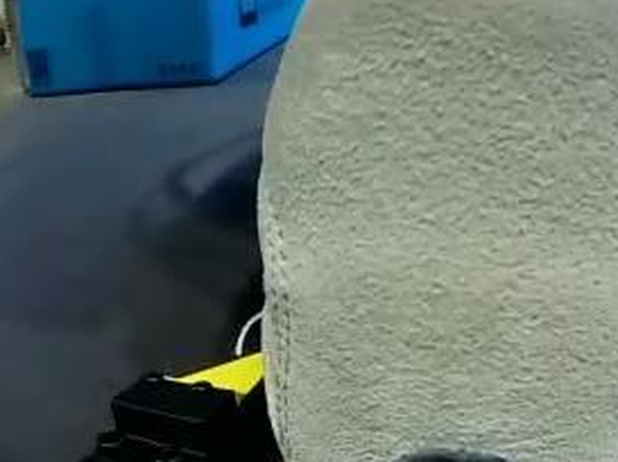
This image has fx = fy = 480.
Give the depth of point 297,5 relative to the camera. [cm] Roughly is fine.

70cm

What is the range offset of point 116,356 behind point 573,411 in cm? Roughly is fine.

10cm

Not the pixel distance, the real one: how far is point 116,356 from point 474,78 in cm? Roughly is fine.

16cm

